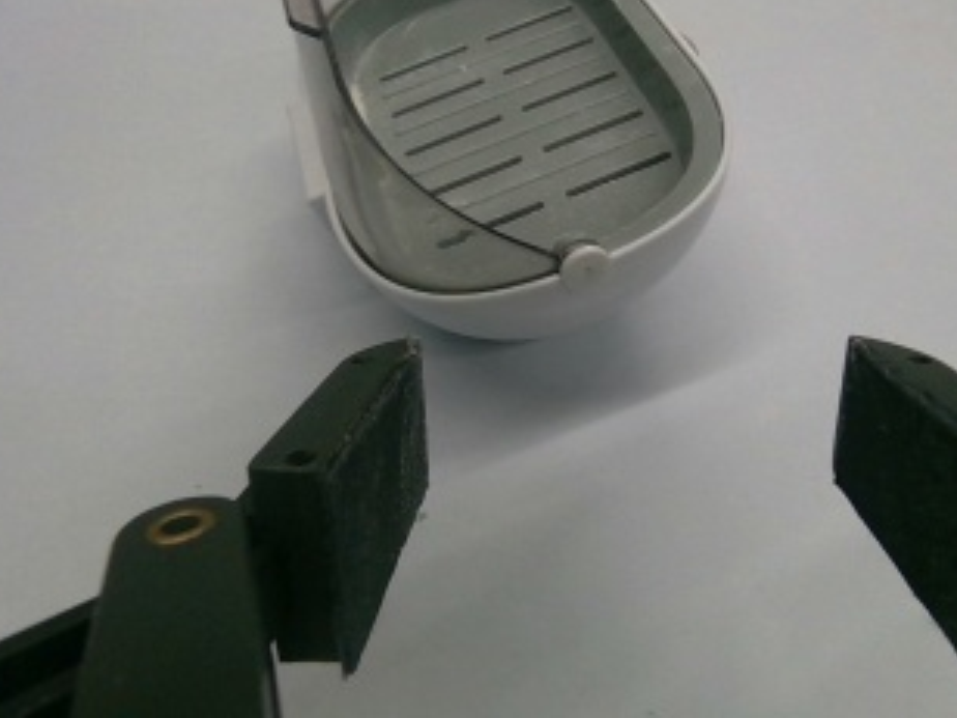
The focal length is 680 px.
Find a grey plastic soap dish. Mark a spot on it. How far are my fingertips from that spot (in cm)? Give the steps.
Where the fingertips would meet: pixel (623, 383), depth: about 11.2 cm
Grey plastic soap dish: pixel (514, 147), depth: about 16.3 cm
Ahead = object depth - fingertip depth = 16.3 - 11.2 = 5.1 cm
Right of the fingertips: about -2.2 cm
Down from the fingertips: about -5.4 cm
Distance = sqrt(ahead^2 + right^2 + down^2) = sqrt(5.1^2 + (-2.2)^2 + (-5.4)^2) = 7.7 cm
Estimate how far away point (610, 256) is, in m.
0.125
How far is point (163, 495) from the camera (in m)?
0.138
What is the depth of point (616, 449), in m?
0.153
